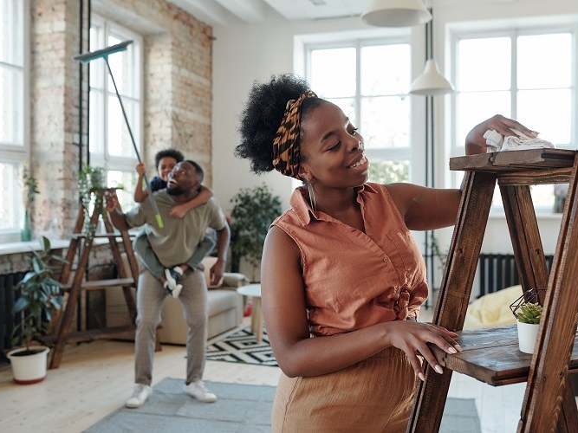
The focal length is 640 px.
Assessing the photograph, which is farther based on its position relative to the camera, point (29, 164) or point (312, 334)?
point (29, 164)

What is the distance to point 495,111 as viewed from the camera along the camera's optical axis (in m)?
7.27

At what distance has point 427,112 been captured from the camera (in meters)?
7.03

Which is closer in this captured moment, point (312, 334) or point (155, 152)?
point (312, 334)

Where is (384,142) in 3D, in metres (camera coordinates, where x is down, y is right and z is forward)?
(-0.88, 1.13, 7.56)

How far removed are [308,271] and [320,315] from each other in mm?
97

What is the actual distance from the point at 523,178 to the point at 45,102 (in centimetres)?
484

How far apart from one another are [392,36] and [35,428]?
5844 millimetres

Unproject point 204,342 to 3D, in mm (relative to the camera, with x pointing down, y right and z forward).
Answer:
(772, -514, 3901)

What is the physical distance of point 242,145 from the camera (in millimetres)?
1604

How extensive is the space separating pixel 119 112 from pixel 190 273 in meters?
3.09

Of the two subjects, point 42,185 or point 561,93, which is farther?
point 561,93

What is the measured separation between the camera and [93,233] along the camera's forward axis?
475 cm

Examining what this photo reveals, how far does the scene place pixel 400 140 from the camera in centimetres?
750

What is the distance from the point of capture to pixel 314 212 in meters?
1.37

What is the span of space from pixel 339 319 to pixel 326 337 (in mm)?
73

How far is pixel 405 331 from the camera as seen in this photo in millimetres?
1080

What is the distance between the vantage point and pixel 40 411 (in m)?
3.64

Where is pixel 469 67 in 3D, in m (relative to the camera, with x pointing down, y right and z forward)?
(-1.71, 2.08, 7.35)

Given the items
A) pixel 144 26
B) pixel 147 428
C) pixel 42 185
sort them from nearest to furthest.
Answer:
pixel 147 428 → pixel 42 185 → pixel 144 26

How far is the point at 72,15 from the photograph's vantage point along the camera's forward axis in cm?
533

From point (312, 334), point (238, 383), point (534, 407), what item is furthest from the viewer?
point (238, 383)

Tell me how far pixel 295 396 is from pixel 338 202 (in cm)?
43
